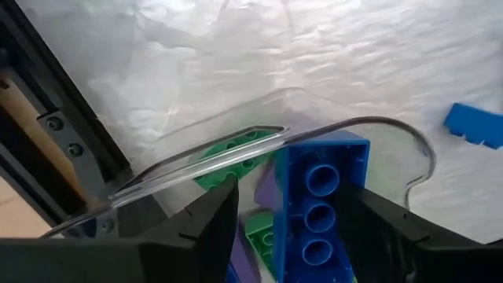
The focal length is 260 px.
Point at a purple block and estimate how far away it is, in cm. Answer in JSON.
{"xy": [264, 191], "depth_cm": 19.7}
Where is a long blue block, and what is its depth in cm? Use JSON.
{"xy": [470, 122], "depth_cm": 18.7}
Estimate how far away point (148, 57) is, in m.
0.171
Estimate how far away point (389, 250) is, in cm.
6.2
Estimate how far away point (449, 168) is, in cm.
22.2
